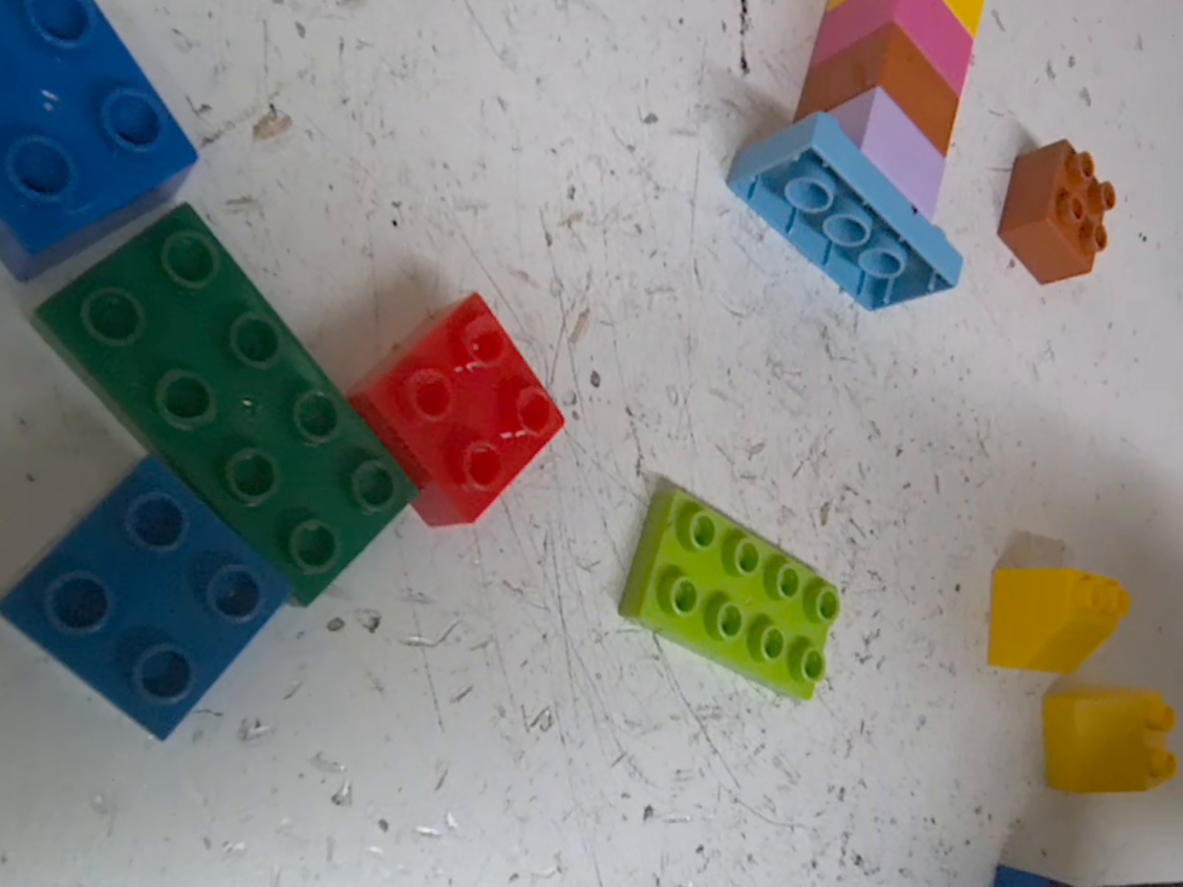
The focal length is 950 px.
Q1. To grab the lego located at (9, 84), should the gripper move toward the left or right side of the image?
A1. Left.

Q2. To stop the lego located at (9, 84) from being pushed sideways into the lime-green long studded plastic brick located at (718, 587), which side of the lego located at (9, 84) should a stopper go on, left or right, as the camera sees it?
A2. Right.

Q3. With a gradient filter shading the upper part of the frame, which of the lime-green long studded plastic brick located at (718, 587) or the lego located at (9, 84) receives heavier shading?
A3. The lego.

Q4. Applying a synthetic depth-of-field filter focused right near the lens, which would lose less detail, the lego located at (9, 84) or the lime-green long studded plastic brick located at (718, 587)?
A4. The lego.

